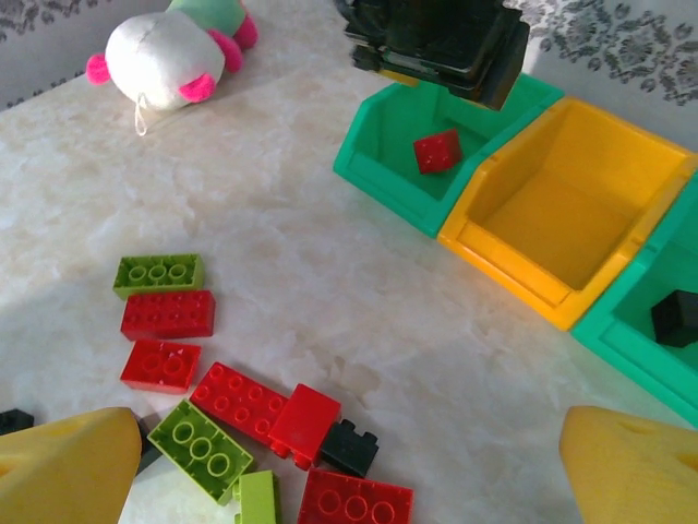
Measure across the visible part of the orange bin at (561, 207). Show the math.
Actual size ≈ 12.1 cm
Opposite edges: (499, 149), (638, 248)
Apparent size = sqrt((638 - 499)^2 + (248 - 149)^2) = 171 px
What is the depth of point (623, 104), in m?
0.48
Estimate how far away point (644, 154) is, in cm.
36.2
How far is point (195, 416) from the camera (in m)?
0.28
